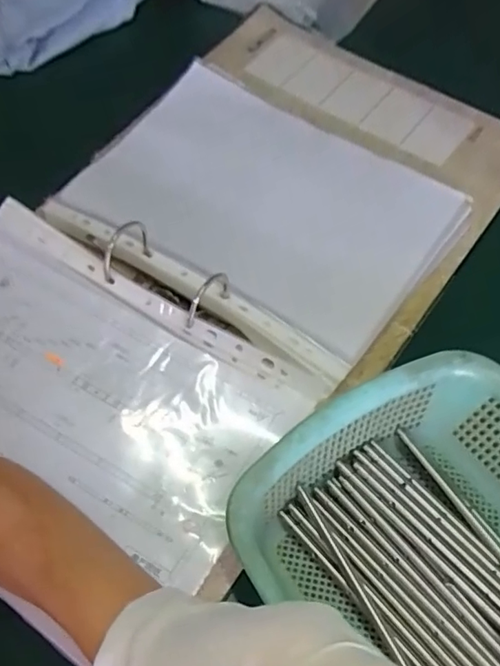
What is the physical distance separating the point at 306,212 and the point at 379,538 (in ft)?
1.011

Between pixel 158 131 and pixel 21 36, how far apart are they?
0.175 m

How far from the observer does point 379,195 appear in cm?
54.7

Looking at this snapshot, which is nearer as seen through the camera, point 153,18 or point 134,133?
point 134,133

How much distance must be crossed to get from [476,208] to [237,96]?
0.241 meters

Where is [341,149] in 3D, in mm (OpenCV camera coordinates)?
(81, -155, 565)

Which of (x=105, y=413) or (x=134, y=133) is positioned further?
(x=134, y=133)

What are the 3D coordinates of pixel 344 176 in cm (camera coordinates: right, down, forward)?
(8.3, -12.9, 55.3)

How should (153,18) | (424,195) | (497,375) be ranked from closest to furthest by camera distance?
1. (497,375)
2. (424,195)
3. (153,18)

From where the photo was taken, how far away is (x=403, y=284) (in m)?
0.510

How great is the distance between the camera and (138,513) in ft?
1.141

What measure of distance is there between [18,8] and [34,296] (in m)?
0.346

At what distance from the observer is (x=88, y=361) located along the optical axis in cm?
40.8

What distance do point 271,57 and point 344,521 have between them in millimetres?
483

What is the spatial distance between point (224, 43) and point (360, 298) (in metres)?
0.317

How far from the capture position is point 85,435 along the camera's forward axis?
0.377 meters

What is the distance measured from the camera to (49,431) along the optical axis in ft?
1.234

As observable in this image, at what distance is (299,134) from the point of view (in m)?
0.572

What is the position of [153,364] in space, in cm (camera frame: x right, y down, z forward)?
(-7.2, 2.8, 40.9)

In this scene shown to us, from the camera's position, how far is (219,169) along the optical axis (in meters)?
0.556

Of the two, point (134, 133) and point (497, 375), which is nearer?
point (497, 375)

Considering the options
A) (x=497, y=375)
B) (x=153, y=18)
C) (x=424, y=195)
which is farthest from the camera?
(x=153, y=18)

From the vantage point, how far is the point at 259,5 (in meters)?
0.673
